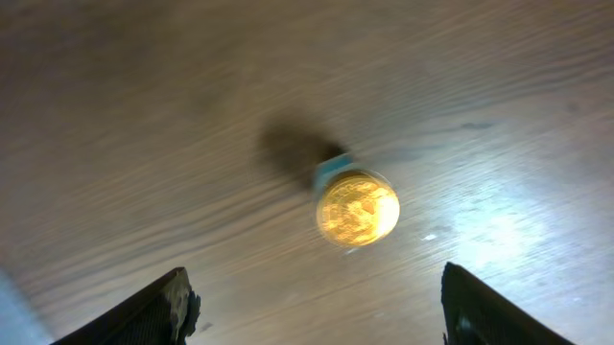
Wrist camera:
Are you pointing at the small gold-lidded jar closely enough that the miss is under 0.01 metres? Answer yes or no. No
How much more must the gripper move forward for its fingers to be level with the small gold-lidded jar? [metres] About 0.064 metres
